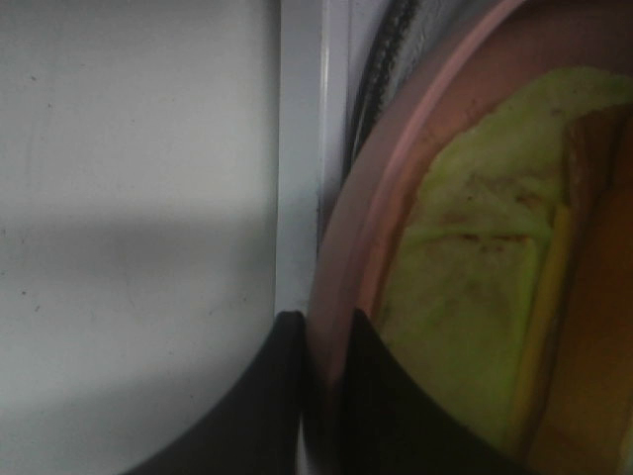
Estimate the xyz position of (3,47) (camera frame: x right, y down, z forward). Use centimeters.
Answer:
(-8.6, -4.7, 13.7)

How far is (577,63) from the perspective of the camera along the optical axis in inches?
5.37

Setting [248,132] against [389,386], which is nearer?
[389,386]

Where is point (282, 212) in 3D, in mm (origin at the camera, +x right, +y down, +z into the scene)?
(-11, -2, 159)

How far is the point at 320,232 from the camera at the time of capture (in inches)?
5.35

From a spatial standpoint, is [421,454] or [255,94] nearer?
[421,454]

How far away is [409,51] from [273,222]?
77 millimetres

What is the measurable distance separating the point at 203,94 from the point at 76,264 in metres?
0.066

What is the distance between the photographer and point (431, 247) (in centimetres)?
12.6

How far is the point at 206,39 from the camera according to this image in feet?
0.532

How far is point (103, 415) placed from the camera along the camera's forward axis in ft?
0.521

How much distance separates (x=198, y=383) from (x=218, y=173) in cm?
7.3

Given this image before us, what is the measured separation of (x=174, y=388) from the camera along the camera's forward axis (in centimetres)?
16.9

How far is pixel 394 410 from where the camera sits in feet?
0.248

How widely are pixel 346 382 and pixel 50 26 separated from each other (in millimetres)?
128

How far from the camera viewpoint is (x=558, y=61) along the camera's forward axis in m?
0.134

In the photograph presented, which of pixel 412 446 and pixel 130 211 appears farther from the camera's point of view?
pixel 130 211
